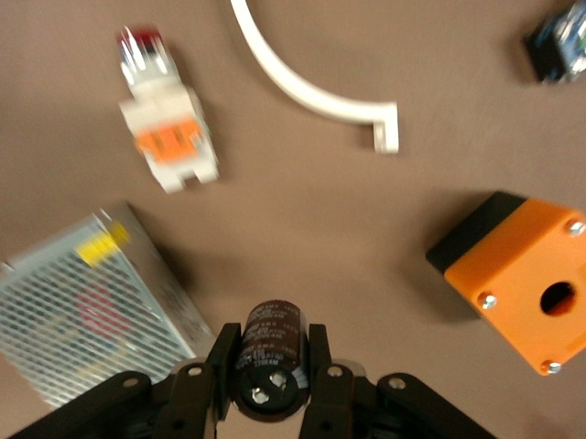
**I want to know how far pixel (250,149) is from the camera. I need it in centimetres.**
21.8

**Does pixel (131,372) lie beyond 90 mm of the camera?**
Yes.

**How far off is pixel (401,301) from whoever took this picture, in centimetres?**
25.3

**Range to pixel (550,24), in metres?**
0.198

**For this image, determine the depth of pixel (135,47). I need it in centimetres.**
17.6

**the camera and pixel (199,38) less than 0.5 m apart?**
Yes.

